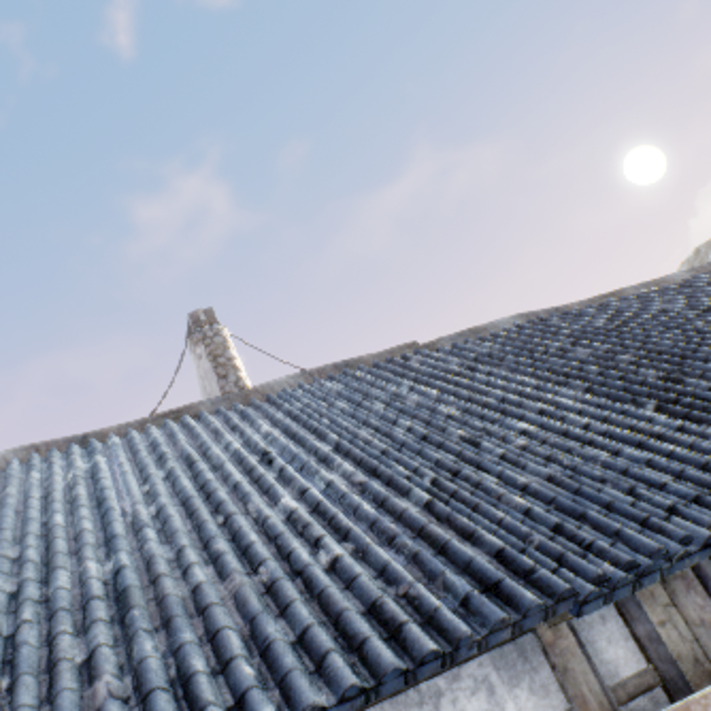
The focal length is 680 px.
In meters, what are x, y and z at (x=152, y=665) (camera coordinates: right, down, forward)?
(-0.96, 1.42, 3.24)

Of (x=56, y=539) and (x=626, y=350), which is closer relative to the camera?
(x=56, y=539)

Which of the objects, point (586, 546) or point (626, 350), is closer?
point (586, 546)

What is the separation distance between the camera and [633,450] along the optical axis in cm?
478

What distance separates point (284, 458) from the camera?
5644 mm

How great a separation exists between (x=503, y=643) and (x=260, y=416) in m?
3.64

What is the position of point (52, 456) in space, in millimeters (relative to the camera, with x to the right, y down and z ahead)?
(-2877, 949, 6311)

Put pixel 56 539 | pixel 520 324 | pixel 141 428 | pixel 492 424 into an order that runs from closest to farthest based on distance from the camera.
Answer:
1. pixel 56 539
2. pixel 492 424
3. pixel 141 428
4. pixel 520 324

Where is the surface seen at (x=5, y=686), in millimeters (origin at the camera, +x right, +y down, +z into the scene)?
(-1697, 1583, 3313)

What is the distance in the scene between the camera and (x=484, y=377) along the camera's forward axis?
665cm

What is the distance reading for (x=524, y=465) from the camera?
15.5 ft

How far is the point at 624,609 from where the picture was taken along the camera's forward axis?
4.07 meters

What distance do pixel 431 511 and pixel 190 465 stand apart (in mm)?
2284

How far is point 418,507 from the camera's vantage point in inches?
177

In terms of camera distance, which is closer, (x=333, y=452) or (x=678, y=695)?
(x=678, y=695)

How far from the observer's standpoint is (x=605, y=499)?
13.5 feet

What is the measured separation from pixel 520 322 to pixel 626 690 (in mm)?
5357

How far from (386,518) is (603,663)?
137 centimetres

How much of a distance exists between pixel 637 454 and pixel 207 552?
279 cm

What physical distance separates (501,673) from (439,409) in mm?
2516

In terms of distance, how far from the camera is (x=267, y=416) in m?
6.76

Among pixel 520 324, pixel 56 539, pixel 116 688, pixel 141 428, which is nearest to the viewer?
pixel 116 688

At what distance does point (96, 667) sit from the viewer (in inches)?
130
